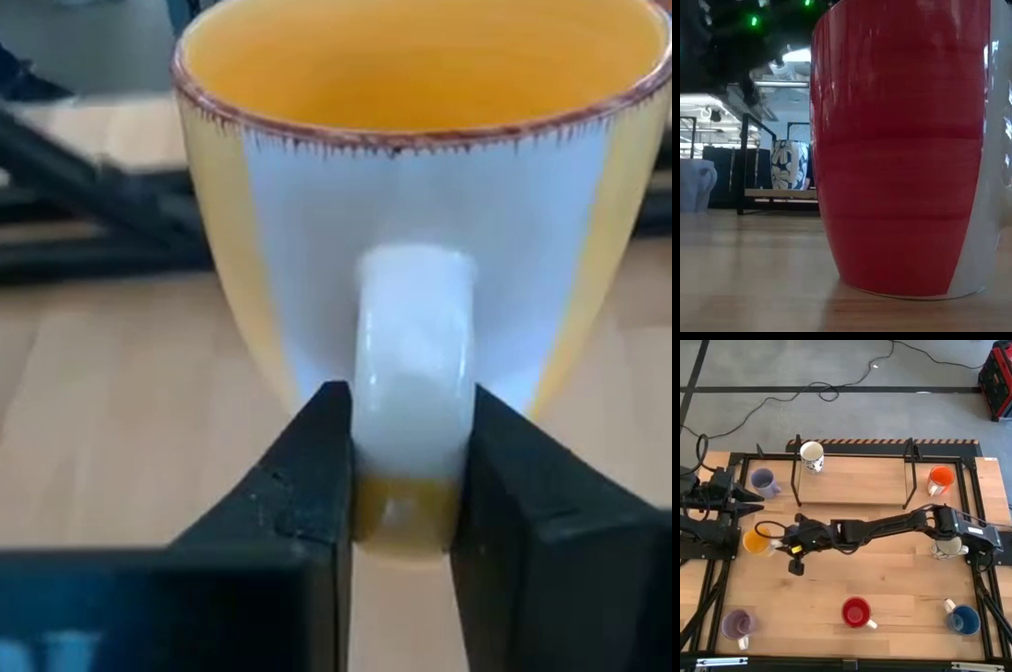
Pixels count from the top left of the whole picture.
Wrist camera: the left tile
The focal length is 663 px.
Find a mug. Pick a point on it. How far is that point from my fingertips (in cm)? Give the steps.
Where the fingertips would meet: pixel (376, 422), depth ≈ 10.9 cm
Mug: pixel (424, 188), depth ≈ 8.8 cm
Ahead = object depth - fingertip depth = 8.8 - 10.9 = -2.1 cm
Right of the fingertips ≈ 0.5 cm
Down from the fingertips ≈ -3.5 cm
Distance = sqrt(ahead^2 + right^2 + down^2) = sqrt((-2.1)^2 + 0.5^2 + (-3.5)^2) = 4.1 cm
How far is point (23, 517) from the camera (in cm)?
26.1
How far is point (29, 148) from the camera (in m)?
0.29
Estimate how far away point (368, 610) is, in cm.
22.5
